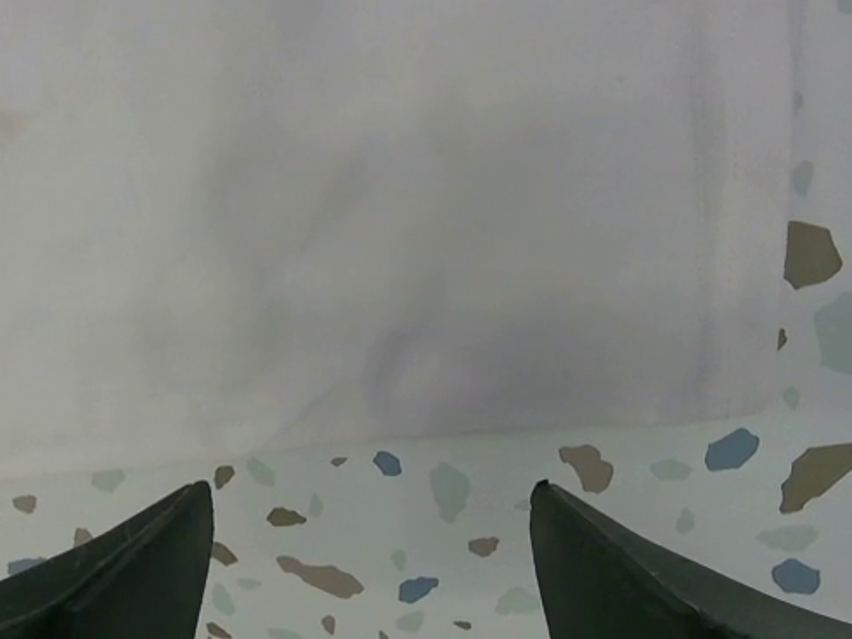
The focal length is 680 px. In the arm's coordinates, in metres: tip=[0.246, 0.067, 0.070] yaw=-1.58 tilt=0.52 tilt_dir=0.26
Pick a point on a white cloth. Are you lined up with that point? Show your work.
White cloth: at (125, 229)
Going straight down, the gripper lands at: (402, 401)
Error right in the picture ~ -0.081 m
Error up in the picture ~ 0.050 m
Picture right, in the arm's axes = (cos(yaw), sin(yaw)) = (cos(-1.58), sin(-1.58)) = (-0.009, -1.000)
Picture up, in the arm's axes = (-sin(yaw), cos(yaw)) = (1.000, -0.009)
Move = error right * picture right + error up * picture up = -0.081 * (-0.009, -1.000) + 0.050 * (1.000, -0.009) = (0.051, 0.081) m
New position = tip + move = (0.246, 0.067) + (0.051, 0.081) = (0.297, 0.148) m
Length of the move = sqrt(0.051**2 + 0.081**2) = 0.096 m
Lined up (within 0.02 m)? 0.096 >= 0.02, so no
